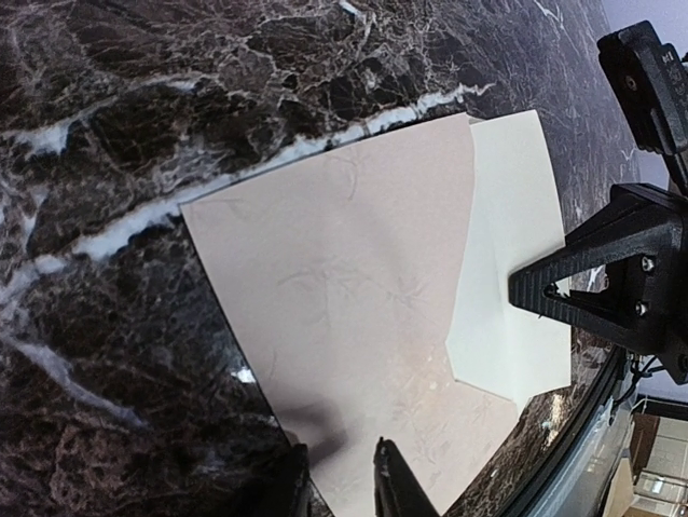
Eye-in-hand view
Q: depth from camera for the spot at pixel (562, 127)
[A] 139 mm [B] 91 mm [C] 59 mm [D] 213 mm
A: D
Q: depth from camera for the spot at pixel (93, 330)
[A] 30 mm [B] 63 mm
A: B
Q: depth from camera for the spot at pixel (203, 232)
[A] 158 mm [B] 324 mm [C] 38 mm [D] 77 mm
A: D
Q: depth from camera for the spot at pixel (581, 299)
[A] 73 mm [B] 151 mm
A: B
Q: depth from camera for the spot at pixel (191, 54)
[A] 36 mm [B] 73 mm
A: B
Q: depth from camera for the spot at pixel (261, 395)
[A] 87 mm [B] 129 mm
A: A
